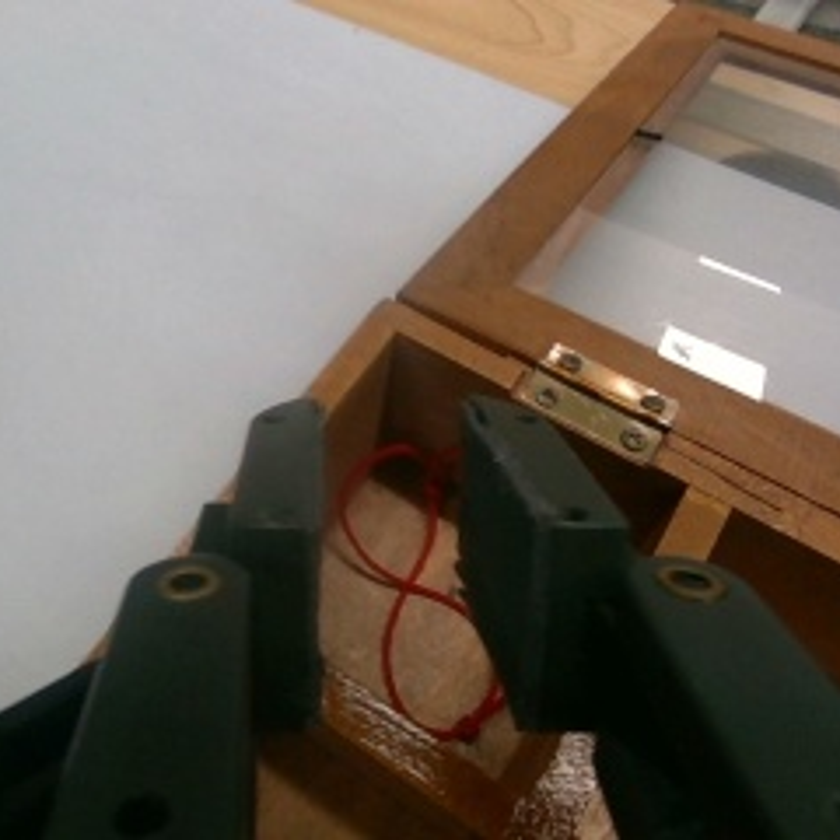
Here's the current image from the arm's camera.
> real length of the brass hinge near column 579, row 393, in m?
~0.025 metres
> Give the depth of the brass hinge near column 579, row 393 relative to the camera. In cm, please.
~13.1 centimetres
